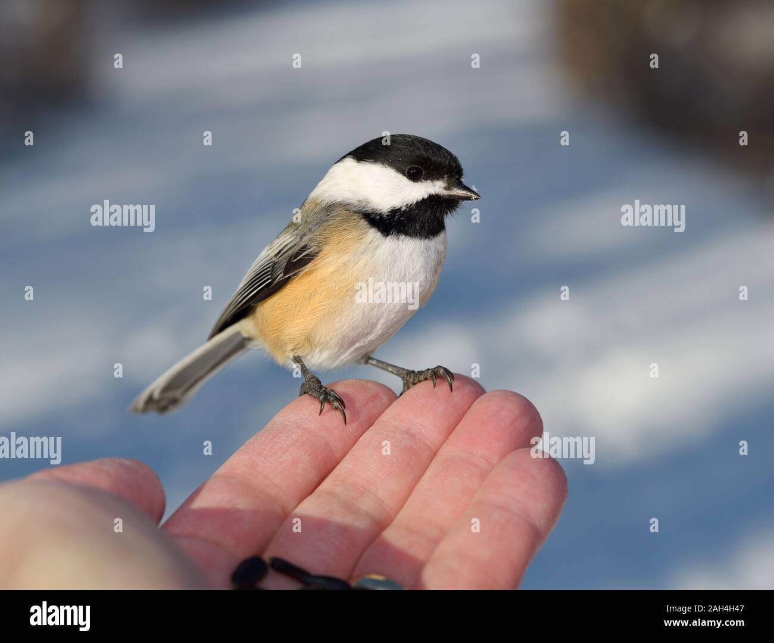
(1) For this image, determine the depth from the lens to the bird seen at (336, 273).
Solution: The camera is 27.5 centimeters from the bird seen at (336, 273).
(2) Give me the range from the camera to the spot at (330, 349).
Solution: Roughly 28.6 centimeters from the viewpoint.
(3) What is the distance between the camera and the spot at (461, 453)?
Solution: Roughly 24.9 centimeters.
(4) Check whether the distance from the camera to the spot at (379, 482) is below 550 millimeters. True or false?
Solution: True.
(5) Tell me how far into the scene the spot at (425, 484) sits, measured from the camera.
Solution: Close to 24.5 centimeters.
